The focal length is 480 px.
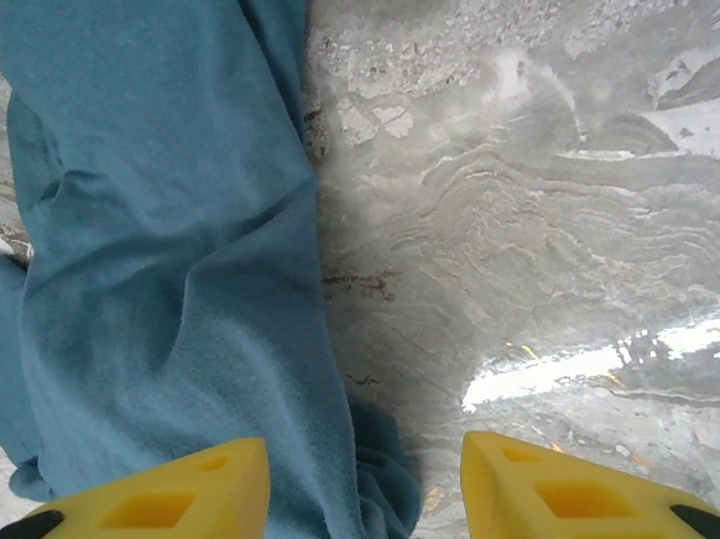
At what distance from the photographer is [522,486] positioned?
6.9cm

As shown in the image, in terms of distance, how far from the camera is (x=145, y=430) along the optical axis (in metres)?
0.166

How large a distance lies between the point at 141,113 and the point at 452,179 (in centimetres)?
12.9

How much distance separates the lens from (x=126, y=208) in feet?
0.703

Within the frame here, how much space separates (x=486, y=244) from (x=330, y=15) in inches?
4.38

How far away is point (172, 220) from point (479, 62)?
0.463ft

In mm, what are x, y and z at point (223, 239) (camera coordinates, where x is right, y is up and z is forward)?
(-58, 13, 204)

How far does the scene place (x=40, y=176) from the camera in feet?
0.789

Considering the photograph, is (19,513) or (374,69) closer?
(374,69)

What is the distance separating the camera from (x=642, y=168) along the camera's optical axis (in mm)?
172

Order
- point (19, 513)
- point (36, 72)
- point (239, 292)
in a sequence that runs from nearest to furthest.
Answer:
point (239, 292), point (36, 72), point (19, 513)

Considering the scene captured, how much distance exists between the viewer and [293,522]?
0.141m

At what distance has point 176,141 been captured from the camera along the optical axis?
198 mm

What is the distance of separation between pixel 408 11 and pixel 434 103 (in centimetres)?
3.5

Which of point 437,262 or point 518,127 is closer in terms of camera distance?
point 518,127

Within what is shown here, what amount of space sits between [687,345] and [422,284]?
104 millimetres

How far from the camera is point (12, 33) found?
18.2 centimetres

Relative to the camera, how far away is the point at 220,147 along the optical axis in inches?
7.63

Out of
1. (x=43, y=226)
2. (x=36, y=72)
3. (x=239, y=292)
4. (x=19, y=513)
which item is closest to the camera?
(x=239, y=292)

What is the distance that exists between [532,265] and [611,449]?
0.282 ft

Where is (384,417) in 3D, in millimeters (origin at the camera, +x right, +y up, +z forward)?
(11, -70, 227)

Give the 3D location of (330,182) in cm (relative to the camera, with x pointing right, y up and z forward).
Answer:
(-1.3, 3.8, 21.1)

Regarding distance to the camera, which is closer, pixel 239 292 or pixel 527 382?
pixel 239 292
